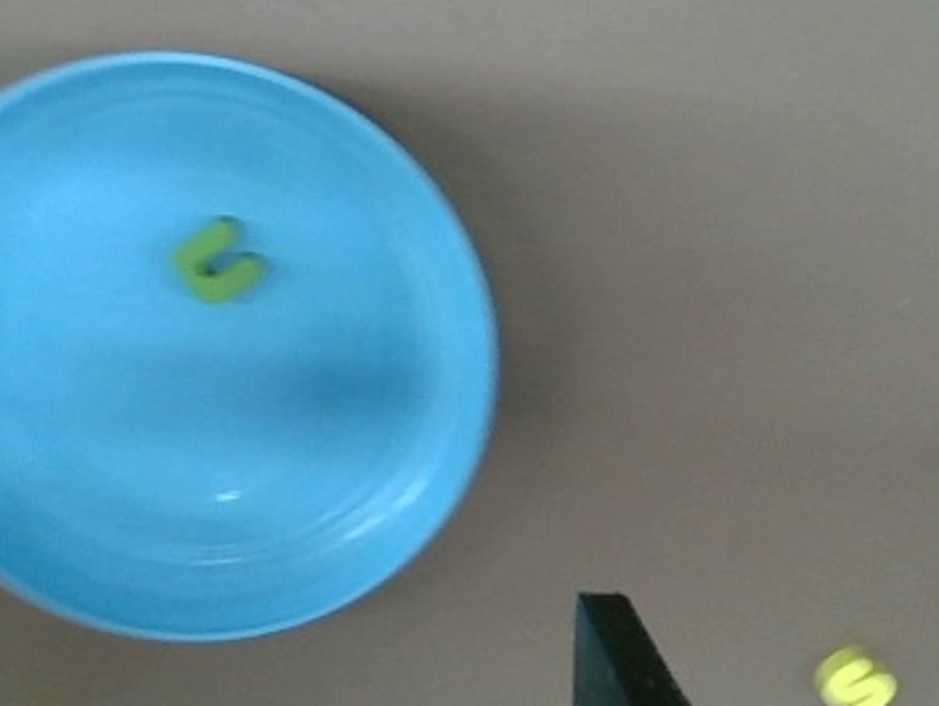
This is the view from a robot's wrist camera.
Input: Estimate how much forward motion is left before the fingertips draw even with the blue plate near (17,457).
a: 41.0 centimeters
b: 27.3 centimeters
c: 61.7 centimeters
d: 18.1 centimeters
Output: d
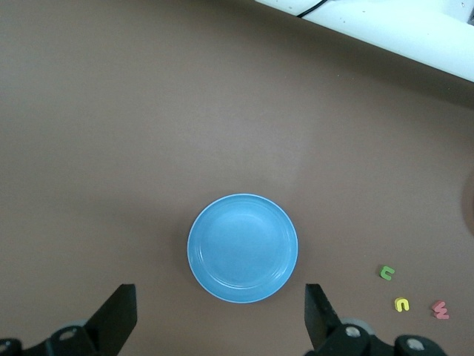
Input: Estimate how much forward motion is left before the fingertips draw even with the blue plate near (241,248).
a: 36.0 centimeters
b: 79.9 centimeters
c: 53.6 centimeters
d: 24.1 centimeters
Output: a
